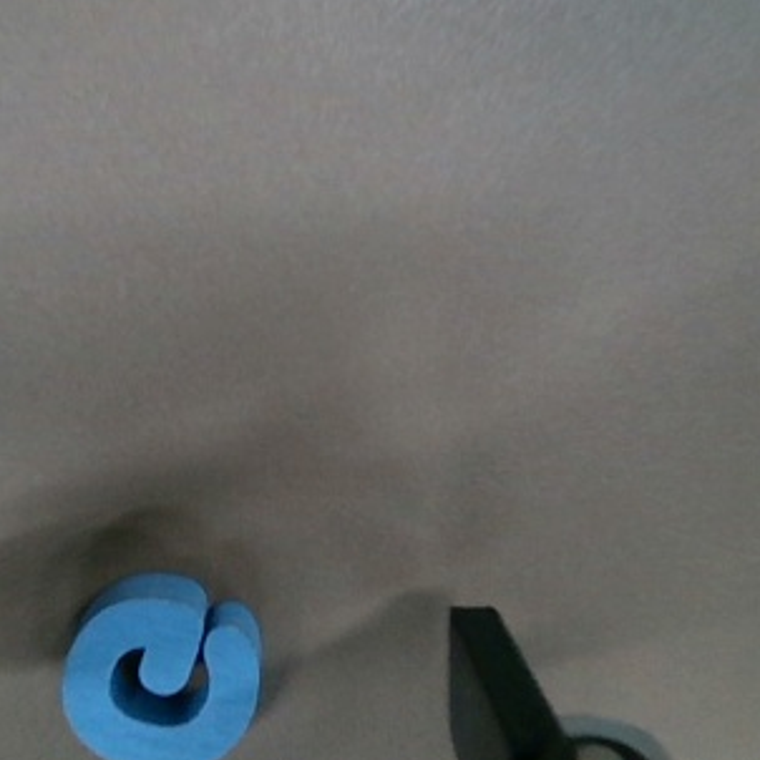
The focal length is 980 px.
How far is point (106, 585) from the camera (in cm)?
16.1
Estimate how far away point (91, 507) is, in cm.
15.9
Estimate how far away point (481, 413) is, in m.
0.155
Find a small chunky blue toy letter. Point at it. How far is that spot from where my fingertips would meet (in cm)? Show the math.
Where the fingertips would meet: pixel (180, 632), depth ≈ 16.4 cm
Small chunky blue toy letter: pixel (142, 708), depth ≈ 15.6 cm
Ahead = object depth - fingertip depth = 15.6 - 16.4 = -0.8 cm
Right of the fingertips ≈ -0.6 cm
Down from the fingertips ≈ 1.0 cm
Straight-line distance = sqrt(ahead^2 + right^2 + down^2) = sqrt((-0.8)^2 + (-0.6)^2 + 1.0^2) = 1.4 cm
